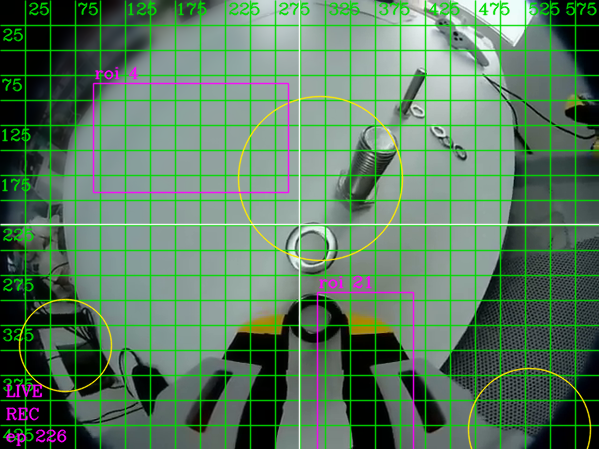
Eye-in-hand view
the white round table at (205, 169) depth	15.4 cm
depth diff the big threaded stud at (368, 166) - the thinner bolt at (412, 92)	-3.8 cm
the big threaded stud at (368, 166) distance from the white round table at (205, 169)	13.9 cm
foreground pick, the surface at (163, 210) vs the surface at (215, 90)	the surface at (163, 210)
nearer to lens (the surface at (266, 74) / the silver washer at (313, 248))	the silver washer at (313, 248)
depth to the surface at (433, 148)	15.7 cm
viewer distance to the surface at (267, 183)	15.0 cm
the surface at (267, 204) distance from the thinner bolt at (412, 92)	16.2 cm
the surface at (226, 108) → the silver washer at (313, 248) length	17.2 cm
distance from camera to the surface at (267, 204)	14.6 cm
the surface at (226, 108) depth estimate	16.9 cm
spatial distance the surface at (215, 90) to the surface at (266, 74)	6.5 cm
